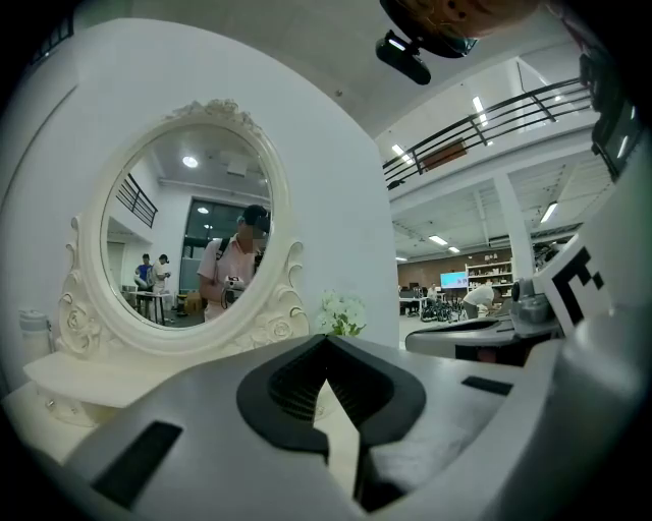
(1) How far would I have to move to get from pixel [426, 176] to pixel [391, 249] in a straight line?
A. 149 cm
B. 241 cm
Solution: B
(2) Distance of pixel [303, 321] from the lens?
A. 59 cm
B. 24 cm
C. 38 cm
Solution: C
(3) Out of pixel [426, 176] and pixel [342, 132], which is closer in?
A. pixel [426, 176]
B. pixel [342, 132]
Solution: B
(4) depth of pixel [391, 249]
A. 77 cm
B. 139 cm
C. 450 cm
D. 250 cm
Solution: A
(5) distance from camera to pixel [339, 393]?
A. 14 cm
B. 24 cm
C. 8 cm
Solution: C
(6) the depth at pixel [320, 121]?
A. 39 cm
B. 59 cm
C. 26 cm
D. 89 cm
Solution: B
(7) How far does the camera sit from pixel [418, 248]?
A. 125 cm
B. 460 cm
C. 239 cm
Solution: B
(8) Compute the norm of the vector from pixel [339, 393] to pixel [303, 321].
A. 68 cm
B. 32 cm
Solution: B
